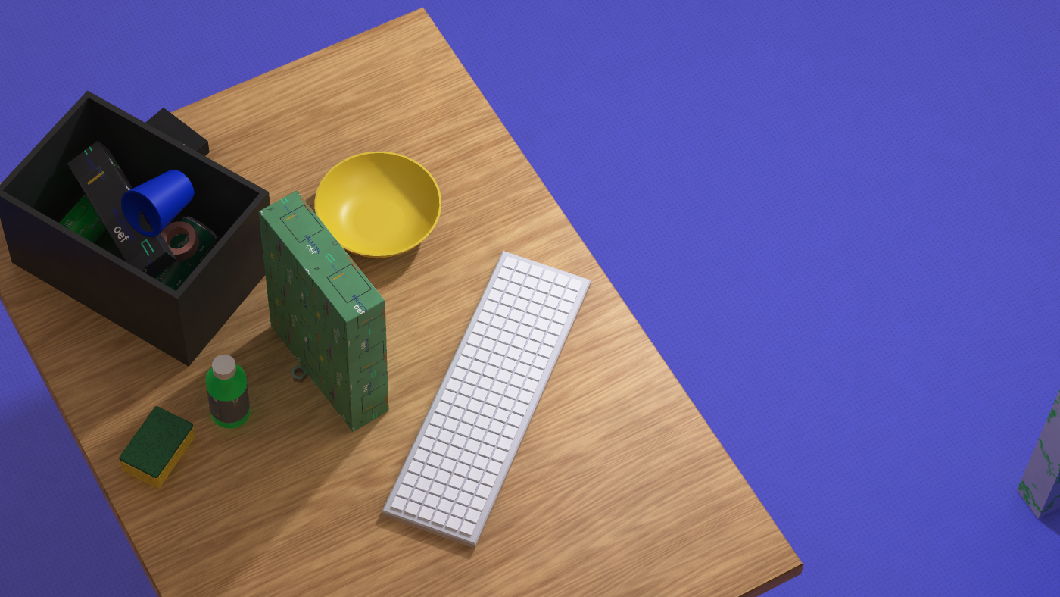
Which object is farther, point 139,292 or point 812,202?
point 812,202

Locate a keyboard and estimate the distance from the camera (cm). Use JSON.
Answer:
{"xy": [487, 400], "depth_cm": 326.7}

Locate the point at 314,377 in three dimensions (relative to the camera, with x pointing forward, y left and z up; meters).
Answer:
(3.279, 0.286, -0.105)

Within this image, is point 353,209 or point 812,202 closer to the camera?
point 353,209

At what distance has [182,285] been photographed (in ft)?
10.39

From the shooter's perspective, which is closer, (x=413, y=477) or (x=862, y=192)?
(x=413, y=477)

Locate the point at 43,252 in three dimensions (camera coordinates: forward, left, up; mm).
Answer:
(3290, 649, 61)

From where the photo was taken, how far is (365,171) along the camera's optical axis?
345.0 centimetres

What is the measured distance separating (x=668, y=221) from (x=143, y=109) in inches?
39.88

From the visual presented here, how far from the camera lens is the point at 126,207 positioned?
10.677 feet

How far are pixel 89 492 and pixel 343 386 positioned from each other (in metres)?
1.18

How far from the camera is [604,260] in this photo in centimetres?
450.1

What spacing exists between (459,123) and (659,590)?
77.8 cm

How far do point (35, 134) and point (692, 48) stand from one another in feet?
4.14

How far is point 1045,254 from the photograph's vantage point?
454.0 centimetres

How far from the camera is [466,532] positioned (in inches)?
124.52

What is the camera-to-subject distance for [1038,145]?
4.67 m

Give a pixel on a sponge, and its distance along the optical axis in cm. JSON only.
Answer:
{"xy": [157, 447], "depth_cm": 319.3}

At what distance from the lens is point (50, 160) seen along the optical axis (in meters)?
3.31
